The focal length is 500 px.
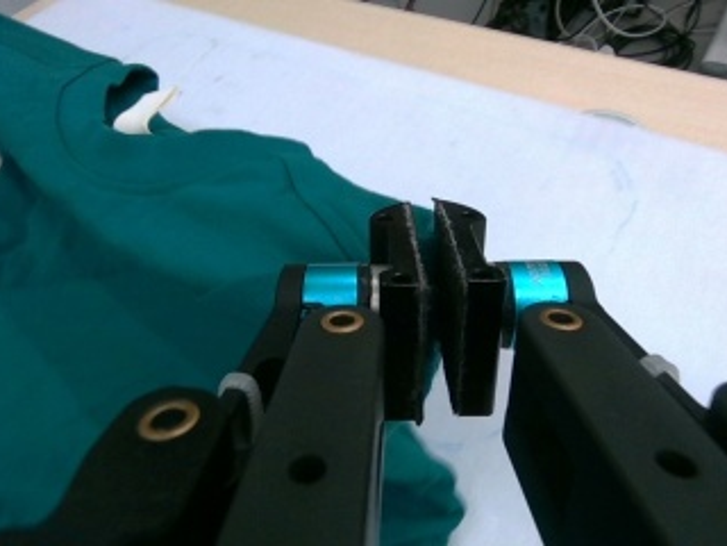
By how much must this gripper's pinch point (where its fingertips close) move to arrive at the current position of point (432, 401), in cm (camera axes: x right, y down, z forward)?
(1.5, 4.6, 8.9)

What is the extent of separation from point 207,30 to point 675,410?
46.0cm

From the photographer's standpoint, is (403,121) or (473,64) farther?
(473,64)

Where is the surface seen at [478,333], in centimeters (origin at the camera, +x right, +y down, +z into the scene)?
(2.1, 1.1, 8.8)

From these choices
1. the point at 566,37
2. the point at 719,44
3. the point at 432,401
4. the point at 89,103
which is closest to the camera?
the point at 432,401

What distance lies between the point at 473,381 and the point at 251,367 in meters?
0.041

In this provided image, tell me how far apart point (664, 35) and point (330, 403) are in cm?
163.6

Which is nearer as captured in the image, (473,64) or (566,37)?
(473,64)

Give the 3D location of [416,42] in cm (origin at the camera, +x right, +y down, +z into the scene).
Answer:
(4.1, -17.6, 37.5)

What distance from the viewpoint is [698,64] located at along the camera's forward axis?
47.72 inches

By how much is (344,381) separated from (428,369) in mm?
35

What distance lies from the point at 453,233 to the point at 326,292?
3.0 cm

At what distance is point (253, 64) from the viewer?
0.377m

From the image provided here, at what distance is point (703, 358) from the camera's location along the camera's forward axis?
188mm

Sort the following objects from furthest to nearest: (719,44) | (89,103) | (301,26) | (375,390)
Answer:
(719,44) > (301,26) > (89,103) > (375,390)

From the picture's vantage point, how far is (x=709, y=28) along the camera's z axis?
4.195 feet

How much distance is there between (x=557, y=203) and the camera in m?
0.246

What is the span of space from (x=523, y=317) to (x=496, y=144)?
0.731 ft

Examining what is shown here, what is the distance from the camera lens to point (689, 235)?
0.220 m

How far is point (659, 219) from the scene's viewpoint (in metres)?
0.228

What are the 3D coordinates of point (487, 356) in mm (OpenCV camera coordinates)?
(22, 15, 89)

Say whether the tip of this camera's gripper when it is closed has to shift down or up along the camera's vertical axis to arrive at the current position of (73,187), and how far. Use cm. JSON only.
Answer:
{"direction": "up", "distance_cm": 4.6}

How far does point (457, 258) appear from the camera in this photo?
0.095 m

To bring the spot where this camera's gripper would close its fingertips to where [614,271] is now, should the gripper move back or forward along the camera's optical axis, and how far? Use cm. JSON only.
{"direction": "forward", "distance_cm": 10.6}

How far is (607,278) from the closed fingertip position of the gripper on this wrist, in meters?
0.142

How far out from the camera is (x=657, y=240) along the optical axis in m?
0.222

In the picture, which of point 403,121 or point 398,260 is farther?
point 403,121
